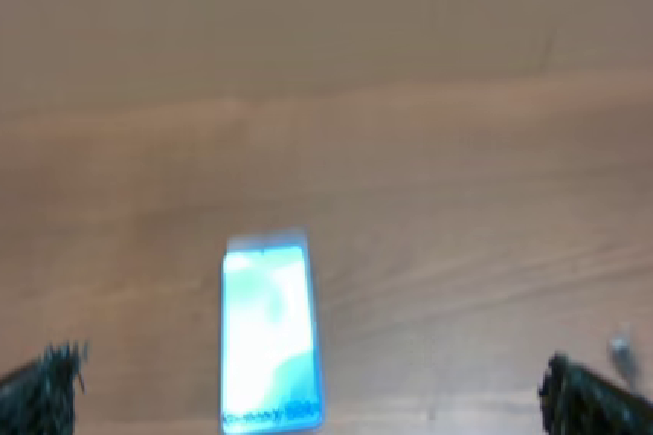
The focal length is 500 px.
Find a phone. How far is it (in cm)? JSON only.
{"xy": [273, 403], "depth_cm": 36.1}
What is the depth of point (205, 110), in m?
0.588
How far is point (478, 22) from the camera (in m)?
0.552
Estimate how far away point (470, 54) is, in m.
0.583
